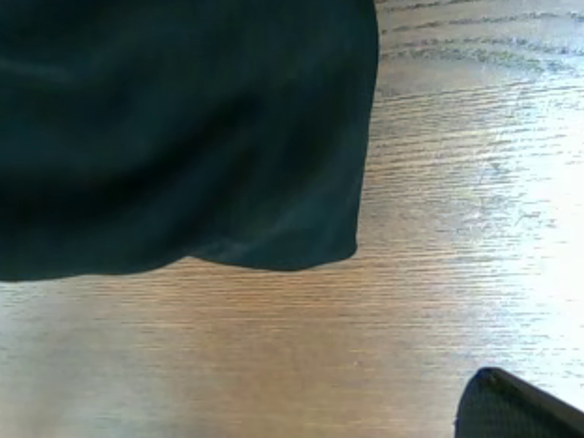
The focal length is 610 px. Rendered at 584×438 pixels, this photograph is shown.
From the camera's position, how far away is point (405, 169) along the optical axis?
21.4 cm

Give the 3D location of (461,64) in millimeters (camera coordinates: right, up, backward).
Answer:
(49, 46, -189)

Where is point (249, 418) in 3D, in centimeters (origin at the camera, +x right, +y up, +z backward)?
(-2.3, -10.1, -31.8)

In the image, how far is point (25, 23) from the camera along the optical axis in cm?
16.7

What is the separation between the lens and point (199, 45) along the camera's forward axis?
0.568 ft

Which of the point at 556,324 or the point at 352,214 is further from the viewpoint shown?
the point at 556,324

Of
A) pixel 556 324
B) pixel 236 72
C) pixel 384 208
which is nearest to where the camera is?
pixel 236 72

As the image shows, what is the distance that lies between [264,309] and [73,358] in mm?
110

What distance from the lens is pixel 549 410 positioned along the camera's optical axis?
8.4 centimetres

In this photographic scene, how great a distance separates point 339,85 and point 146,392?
202 mm

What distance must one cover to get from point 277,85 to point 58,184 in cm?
8.5

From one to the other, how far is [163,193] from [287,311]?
0.09 meters

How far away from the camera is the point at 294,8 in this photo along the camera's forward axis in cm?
16.9

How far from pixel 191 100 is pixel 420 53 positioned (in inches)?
2.73

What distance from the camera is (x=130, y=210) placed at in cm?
20.7

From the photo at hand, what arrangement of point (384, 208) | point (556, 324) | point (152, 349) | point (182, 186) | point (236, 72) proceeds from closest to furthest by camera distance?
point (236, 72)
point (182, 186)
point (384, 208)
point (556, 324)
point (152, 349)

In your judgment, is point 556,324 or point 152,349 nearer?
point 556,324

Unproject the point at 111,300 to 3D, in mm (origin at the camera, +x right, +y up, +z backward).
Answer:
(-82, -37, -269)

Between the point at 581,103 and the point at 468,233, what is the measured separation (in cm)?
5.7

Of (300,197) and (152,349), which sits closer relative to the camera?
(300,197)

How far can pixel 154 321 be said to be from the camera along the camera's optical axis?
0.902 ft

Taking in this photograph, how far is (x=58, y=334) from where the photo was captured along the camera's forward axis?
11.31 inches

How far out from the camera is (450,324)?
0.26m
